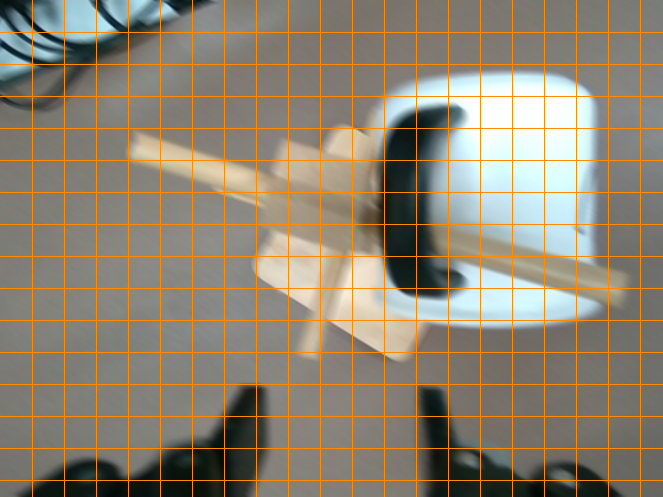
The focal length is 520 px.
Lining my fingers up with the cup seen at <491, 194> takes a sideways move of 5 centimeters to the right.
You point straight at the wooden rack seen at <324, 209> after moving 0 centimeters to the left and 7 centimeters up.
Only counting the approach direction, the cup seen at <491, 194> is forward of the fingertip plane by 2 centimeters.
